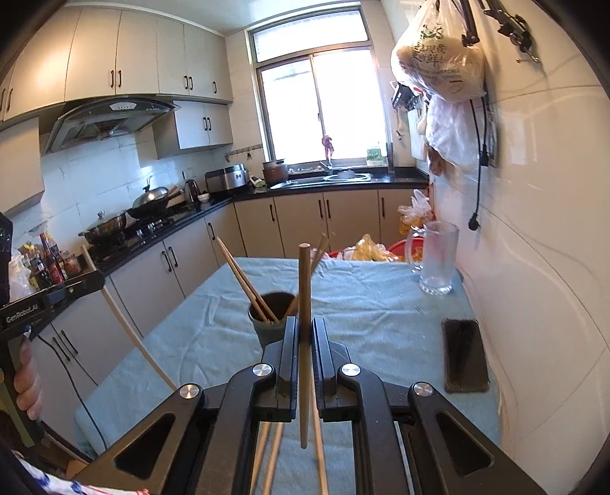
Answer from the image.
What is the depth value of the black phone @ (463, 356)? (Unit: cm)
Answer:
29.6
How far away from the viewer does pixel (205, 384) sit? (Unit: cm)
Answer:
33.8
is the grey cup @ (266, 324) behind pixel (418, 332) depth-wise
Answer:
No
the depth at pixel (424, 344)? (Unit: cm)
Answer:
35.3
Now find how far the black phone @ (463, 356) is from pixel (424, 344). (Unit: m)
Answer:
0.078
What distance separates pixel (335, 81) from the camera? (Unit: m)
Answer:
1.590
